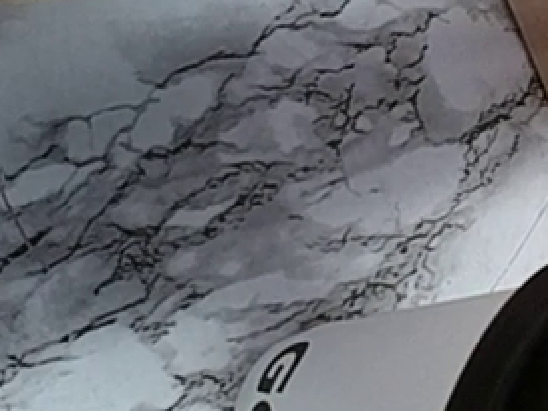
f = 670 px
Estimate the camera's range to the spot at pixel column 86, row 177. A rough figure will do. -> about 18cm
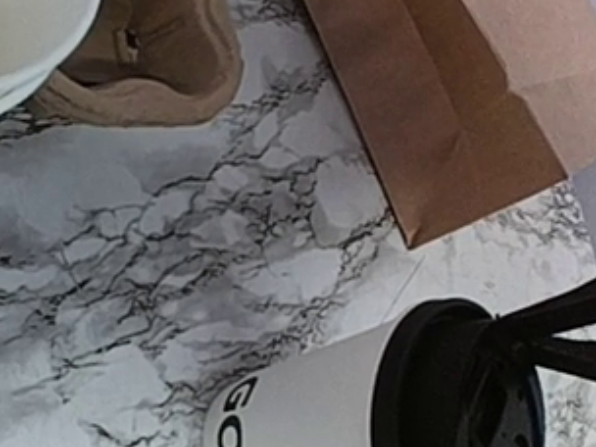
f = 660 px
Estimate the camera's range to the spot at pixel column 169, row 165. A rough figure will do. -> about 31cm
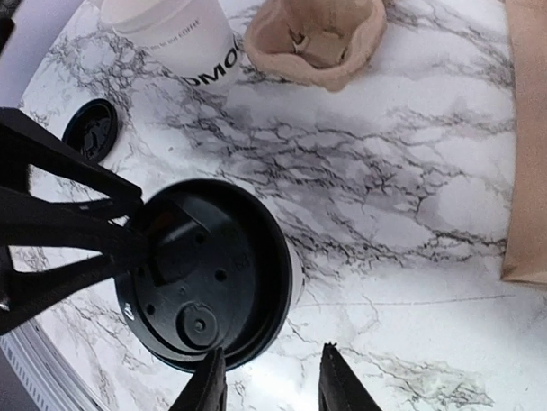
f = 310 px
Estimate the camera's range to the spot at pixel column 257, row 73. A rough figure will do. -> about 28cm
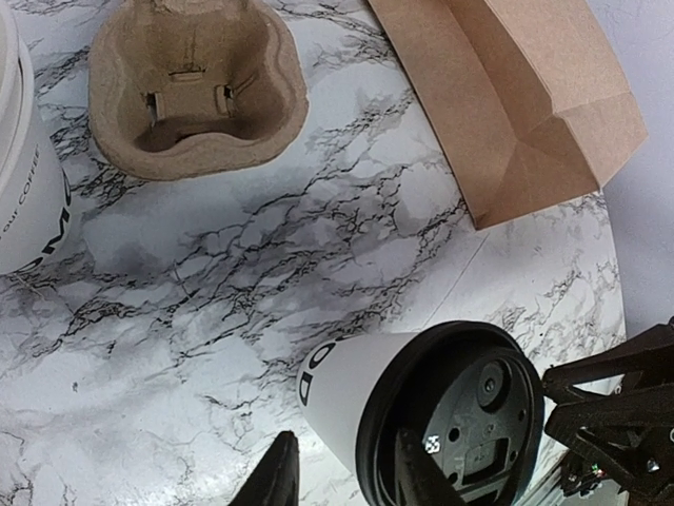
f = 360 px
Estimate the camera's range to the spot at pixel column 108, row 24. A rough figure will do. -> about 12cm
